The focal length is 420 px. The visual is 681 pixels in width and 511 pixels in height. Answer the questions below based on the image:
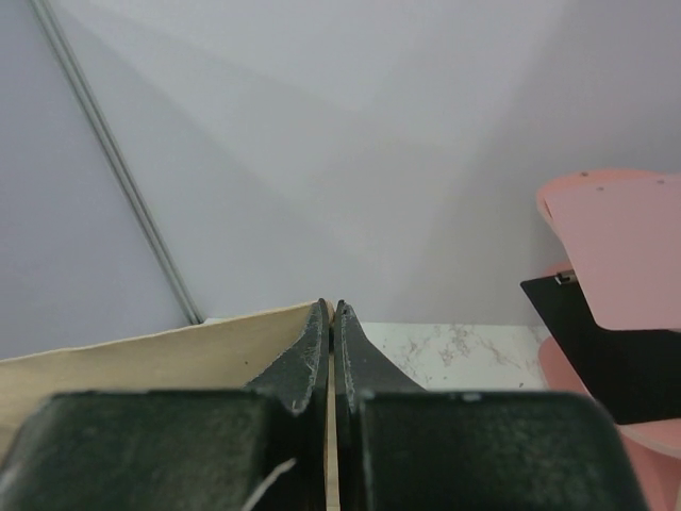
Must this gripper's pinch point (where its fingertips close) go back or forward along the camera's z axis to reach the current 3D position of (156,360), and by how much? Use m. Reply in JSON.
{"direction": "forward", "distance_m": 0.095}

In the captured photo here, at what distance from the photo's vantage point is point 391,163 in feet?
2.699

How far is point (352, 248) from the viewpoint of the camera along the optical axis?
3.150 feet

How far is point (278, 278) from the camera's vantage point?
1087 millimetres

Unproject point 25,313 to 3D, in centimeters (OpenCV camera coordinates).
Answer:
(-64.9, 11.8, 85.2)

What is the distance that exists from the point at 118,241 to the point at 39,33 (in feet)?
1.580

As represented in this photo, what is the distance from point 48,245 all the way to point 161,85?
1.399 feet

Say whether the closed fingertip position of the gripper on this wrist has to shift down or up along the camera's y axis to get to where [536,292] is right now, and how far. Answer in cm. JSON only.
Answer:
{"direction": "down", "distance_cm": 3.9}

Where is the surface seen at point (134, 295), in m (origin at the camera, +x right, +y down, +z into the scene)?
(-0.540, 0.103, 1.096)

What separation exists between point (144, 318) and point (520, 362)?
37.00 inches

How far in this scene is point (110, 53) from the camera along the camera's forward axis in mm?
901

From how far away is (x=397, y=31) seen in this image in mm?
699

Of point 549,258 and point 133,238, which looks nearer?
point 549,258

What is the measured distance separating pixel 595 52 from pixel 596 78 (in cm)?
3.7

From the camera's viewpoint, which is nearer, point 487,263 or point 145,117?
point 487,263

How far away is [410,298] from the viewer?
0.982 m

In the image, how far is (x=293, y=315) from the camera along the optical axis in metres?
0.213

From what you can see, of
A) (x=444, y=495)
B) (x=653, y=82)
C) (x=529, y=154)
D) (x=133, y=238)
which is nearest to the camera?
(x=444, y=495)

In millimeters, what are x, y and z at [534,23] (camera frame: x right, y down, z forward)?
(300, -356, 630)

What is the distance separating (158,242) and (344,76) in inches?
27.61

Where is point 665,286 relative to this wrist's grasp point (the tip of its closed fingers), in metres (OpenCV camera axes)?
(0.315, 0.008, 0.245)

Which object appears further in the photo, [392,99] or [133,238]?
[133,238]

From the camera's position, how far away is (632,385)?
501 mm

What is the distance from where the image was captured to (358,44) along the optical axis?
28.77 inches

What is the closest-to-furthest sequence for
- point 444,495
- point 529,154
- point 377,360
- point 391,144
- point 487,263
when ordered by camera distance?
point 444,495
point 377,360
point 529,154
point 391,144
point 487,263

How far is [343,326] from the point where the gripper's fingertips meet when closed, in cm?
3.1
